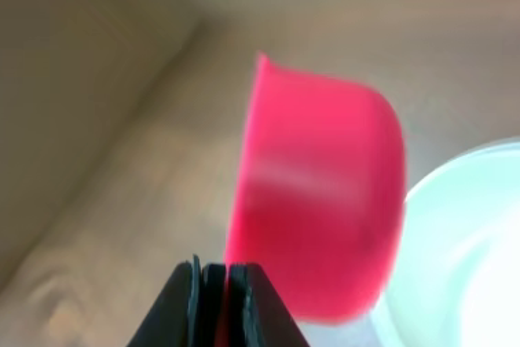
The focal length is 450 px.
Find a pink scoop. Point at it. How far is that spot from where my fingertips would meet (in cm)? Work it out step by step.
Where the fingertips would meet: pixel (220, 284), depth ≈ 9.5 cm
Pink scoop: pixel (322, 174), depth ≈ 11.4 cm
Forward = object depth − fingertip depth = 11.4 − 9.5 = 1.9 cm
Right of the fingertips ≈ 2.6 cm
Down from the fingertips ≈ -2.1 cm
Total distance = √(forward² + right² + down²) = √(1.9² + 2.6² + (-2.1)²) = 3.8 cm
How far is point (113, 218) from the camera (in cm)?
73.3
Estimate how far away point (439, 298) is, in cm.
31.1
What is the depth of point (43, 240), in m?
0.841
